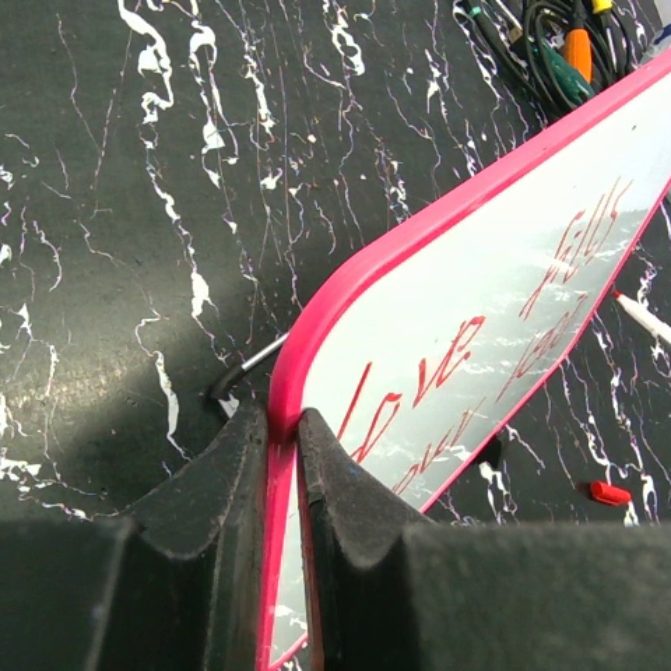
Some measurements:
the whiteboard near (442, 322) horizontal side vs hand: right
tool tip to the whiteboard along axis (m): 0.042
